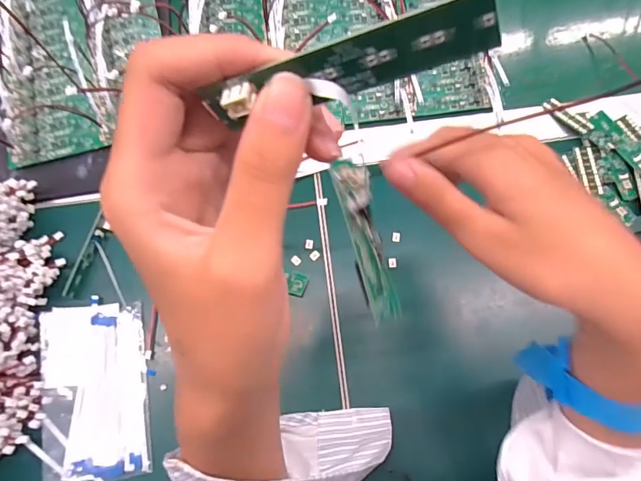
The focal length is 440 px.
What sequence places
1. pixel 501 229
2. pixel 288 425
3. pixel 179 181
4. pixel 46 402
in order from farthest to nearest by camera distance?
1. pixel 46 402
2. pixel 288 425
3. pixel 501 229
4. pixel 179 181

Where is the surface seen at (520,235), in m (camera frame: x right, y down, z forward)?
(0.084, -0.002, 0.180)

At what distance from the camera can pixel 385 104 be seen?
0.449m

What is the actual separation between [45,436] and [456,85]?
1.594 ft

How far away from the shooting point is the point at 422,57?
0.377 ft

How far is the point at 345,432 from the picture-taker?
32.8 cm

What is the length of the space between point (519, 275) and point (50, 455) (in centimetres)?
37.7

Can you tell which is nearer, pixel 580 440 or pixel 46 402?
pixel 580 440

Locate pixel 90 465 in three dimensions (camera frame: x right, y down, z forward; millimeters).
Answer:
(-177, 174, 360)

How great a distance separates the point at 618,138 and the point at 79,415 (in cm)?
53.6

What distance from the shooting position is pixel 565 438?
0.242m

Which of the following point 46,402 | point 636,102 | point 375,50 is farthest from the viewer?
point 636,102

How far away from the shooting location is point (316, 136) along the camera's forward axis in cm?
13.7

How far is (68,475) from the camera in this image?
361 millimetres

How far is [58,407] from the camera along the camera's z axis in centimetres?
37.7

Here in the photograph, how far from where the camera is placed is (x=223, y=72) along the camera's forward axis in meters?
0.123

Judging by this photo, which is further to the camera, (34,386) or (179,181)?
(34,386)

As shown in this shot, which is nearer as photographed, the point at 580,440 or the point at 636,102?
the point at 580,440

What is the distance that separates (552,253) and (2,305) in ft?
1.337

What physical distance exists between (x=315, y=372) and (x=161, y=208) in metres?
0.296

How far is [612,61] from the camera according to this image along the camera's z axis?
44.6cm

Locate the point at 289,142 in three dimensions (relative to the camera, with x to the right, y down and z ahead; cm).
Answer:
(-0.8, -2.8, 12.4)

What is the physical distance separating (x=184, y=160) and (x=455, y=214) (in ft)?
0.377
